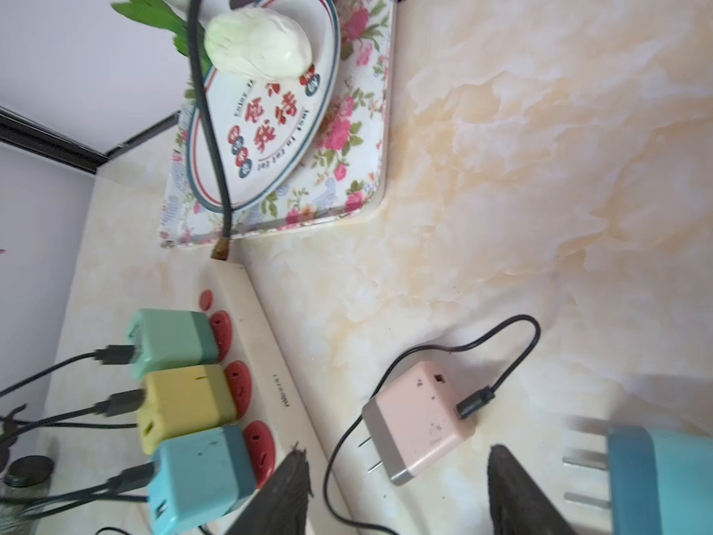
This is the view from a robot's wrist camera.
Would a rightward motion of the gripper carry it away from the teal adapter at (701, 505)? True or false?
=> false
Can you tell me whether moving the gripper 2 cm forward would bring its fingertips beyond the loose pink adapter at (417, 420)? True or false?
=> false
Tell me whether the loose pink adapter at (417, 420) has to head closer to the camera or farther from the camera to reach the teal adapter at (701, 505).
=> closer
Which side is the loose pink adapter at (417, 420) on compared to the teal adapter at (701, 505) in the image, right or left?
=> left
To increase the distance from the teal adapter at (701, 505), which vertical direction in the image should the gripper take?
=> up
